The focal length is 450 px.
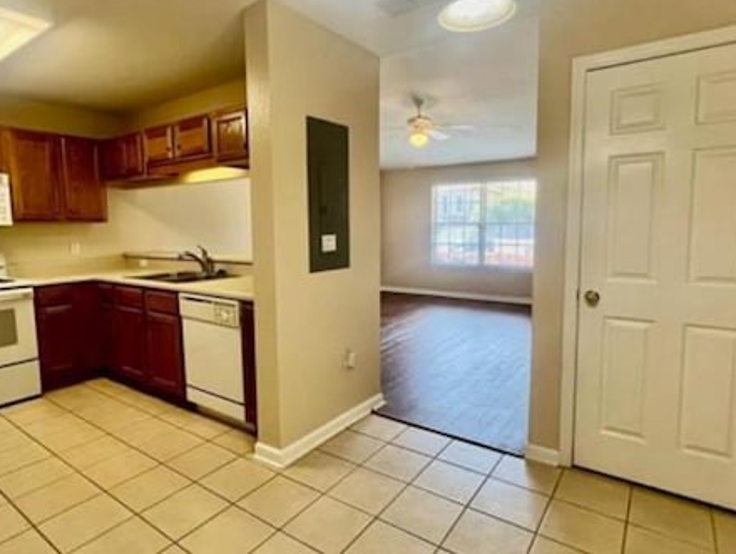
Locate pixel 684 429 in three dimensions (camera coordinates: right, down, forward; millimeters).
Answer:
(1465, 702, 2243)

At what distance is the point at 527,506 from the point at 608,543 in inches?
13.3

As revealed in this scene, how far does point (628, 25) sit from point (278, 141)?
68.9 inches

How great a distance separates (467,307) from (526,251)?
4.56ft

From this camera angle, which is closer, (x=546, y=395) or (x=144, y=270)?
(x=546, y=395)

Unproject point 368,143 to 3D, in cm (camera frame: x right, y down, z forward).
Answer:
(0, -91, 303)

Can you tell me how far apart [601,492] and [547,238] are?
1269 mm

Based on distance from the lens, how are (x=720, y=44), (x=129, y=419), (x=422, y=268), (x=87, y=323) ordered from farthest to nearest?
(x=422, y=268) > (x=87, y=323) > (x=129, y=419) > (x=720, y=44)

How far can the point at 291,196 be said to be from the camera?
2.45 meters

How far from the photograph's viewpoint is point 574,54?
7.47 feet

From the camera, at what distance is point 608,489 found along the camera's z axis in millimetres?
2353

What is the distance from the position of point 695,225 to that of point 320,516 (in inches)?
83.9

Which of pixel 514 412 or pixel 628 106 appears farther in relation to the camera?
pixel 514 412

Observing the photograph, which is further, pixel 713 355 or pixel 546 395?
pixel 546 395

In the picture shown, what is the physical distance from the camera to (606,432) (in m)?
2.43

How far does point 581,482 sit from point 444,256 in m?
6.06

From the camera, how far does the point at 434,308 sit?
23.2 feet

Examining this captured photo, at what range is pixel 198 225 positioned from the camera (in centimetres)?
384

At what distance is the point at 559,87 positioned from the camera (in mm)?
2329

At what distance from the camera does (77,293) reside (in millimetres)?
3576

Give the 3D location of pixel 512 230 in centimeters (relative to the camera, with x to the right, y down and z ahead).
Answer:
(236, -79, 764)

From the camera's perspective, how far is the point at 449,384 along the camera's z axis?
378 cm

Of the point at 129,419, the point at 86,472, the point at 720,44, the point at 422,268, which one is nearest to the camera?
the point at 720,44
